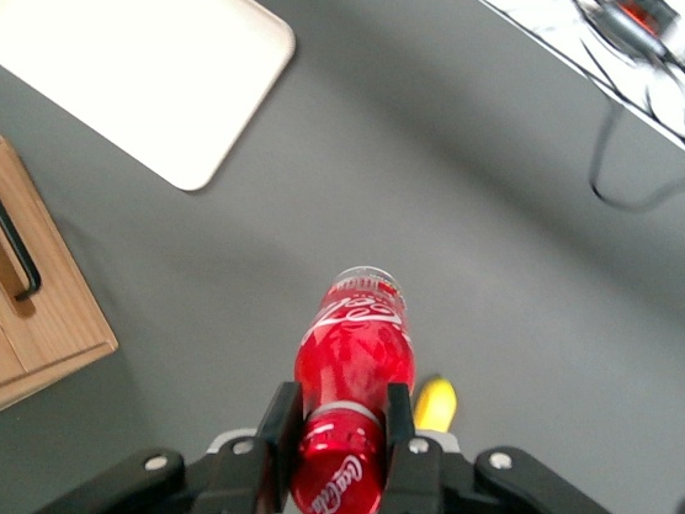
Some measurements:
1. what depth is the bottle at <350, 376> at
0.157m
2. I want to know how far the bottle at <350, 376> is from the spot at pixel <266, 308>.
0.527m
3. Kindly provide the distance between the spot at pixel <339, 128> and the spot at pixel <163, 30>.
0.278m
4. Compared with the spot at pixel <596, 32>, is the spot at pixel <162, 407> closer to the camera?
no
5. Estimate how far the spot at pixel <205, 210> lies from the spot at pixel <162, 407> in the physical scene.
0.292m
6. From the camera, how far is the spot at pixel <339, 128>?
0.643m
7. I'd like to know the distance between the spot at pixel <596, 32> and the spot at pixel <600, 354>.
0.433m
